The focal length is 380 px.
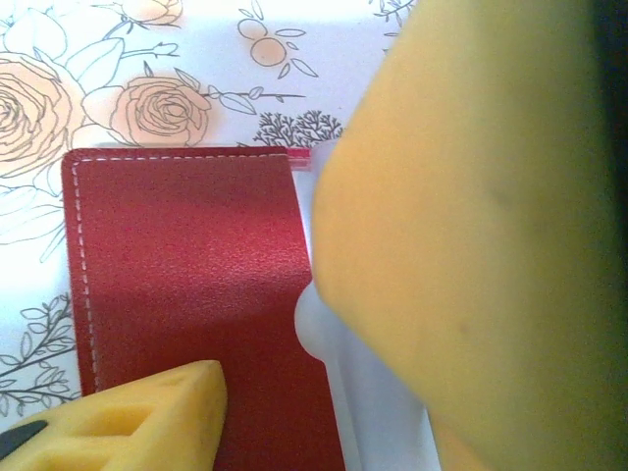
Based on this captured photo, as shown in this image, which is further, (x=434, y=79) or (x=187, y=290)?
(x=187, y=290)

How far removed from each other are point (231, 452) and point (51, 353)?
0.049 m

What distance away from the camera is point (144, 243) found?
0.096 metres

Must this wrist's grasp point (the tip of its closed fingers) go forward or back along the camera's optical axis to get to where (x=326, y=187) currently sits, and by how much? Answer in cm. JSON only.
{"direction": "back", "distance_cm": 4.9}

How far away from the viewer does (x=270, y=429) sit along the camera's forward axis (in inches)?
3.73

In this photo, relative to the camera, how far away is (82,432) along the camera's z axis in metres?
0.062

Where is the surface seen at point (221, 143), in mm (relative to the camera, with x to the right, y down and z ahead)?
(-29, -28, 117)

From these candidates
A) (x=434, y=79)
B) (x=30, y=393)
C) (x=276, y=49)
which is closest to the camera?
(x=434, y=79)

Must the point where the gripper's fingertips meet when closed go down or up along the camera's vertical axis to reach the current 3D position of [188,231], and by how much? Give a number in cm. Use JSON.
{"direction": "up", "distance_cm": 3.6}

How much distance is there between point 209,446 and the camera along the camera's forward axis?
83 mm

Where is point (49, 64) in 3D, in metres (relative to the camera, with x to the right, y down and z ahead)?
(-0.077, -0.049, 0.108)

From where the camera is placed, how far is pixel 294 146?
124mm

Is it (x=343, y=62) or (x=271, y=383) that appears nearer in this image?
(x=271, y=383)

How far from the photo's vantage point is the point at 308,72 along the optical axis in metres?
0.133

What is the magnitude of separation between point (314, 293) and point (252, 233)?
24mm

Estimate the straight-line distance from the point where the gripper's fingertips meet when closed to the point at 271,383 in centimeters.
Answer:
1.4

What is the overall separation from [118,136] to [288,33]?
6.9 centimetres

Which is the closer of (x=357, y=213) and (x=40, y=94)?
(x=357, y=213)

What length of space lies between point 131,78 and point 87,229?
5.0cm

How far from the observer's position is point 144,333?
0.299 ft

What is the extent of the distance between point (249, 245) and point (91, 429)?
0.053m

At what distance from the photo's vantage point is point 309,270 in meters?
0.107

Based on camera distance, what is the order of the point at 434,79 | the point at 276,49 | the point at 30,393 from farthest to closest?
1. the point at 276,49
2. the point at 30,393
3. the point at 434,79

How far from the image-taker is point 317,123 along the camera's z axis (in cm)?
12.8

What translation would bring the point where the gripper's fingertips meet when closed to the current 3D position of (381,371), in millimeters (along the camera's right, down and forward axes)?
(15, 1, 6)

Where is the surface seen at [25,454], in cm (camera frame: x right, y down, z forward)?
(-4.2, 3.2, 5.5)
